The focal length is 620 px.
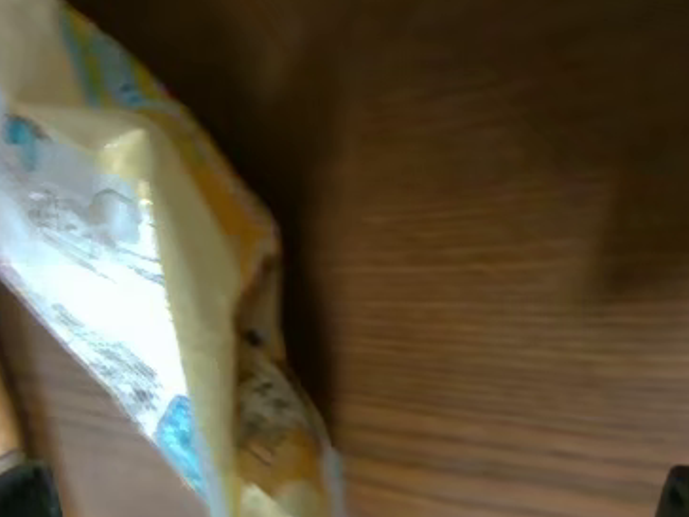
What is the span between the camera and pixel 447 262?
0.465ft

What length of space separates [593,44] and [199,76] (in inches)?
3.94

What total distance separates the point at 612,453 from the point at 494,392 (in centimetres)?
2.9

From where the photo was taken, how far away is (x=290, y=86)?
0.149m

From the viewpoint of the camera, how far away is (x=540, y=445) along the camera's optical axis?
145 millimetres

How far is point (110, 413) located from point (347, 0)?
0.199 m

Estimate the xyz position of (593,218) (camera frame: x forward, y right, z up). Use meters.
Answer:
(0.120, 0.049, 0.008)

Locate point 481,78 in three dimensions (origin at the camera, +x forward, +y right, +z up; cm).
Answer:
(12.3, 2.8, 3.6)

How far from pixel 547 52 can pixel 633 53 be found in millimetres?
15

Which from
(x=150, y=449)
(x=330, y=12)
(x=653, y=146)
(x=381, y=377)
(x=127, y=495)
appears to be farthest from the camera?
(x=127, y=495)

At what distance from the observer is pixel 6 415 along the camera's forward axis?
0.286 metres

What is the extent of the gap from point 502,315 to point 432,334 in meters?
0.020

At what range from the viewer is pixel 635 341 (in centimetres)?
12.4

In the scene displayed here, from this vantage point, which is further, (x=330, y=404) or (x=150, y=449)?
(x=150, y=449)

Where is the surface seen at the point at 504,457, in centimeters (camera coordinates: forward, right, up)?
(15.2, 4.0, -5.0)

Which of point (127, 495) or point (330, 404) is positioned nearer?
point (330, 404)

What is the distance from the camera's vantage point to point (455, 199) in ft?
0.443

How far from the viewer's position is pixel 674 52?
0.338ft

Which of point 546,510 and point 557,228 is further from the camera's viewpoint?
point 546,510

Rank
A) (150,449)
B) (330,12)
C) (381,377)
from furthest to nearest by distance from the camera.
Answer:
(150,449) → (381,377) → (330,12)

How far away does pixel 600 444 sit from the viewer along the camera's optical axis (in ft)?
0.447

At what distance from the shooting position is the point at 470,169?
0.131 meters
